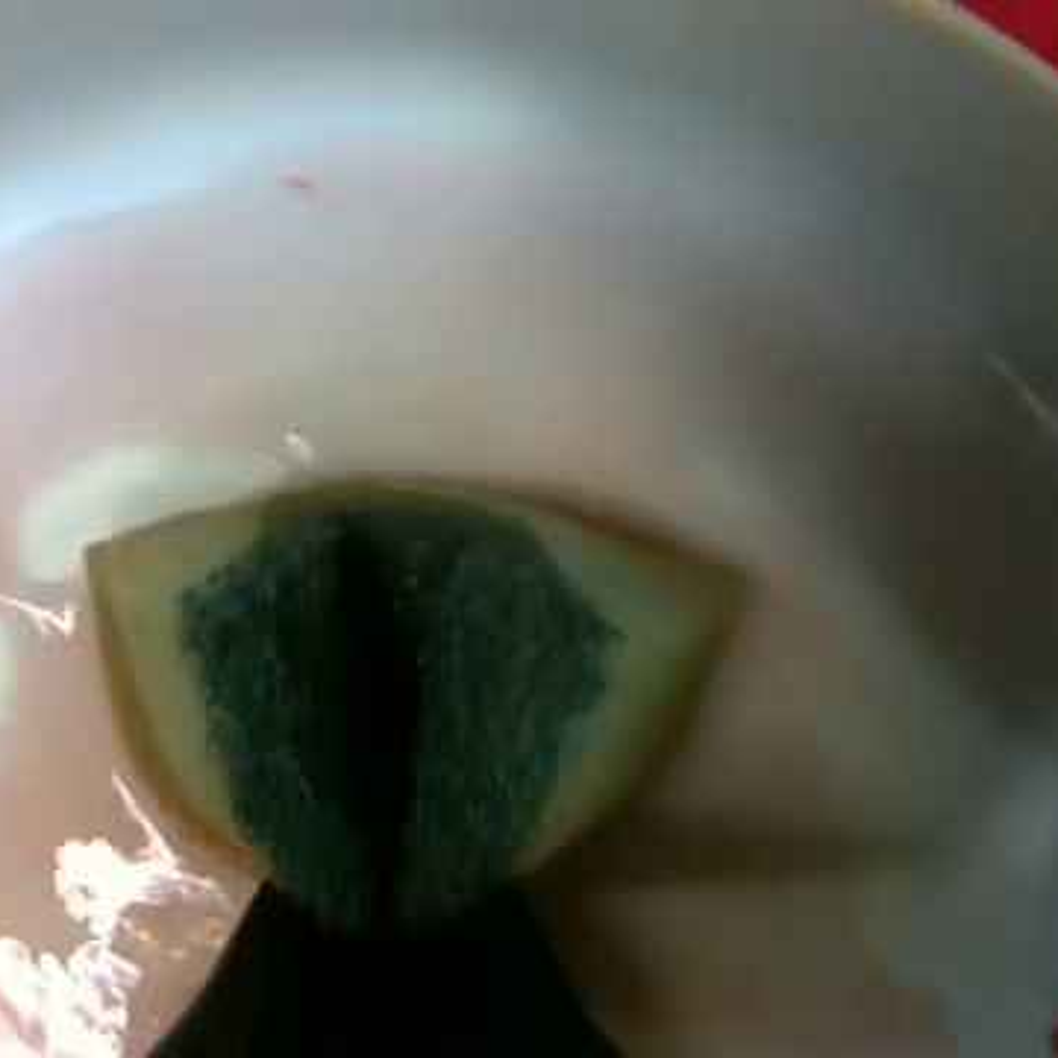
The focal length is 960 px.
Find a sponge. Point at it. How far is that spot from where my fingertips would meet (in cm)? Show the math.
Where the fingertips would meet: pixel (386, 871), depth ≈ 9.5 cm
Sponge: pixel (409, 656), depth ≈ 9.0 cm
Forward = object depth - fingertip depth = 9.0 - 9.5 = -0.5 cm
Right of the fingertips ≈ 0.2 cm
Down from the fingertips ≈ -2.2 cm
Total distance = √(forward² + right² + down²) = √((-0.5)² + 0.2² + (-2.2)²) = 2.3 cm
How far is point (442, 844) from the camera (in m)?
0.09
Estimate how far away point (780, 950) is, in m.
0.10
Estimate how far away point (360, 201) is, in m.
0.09
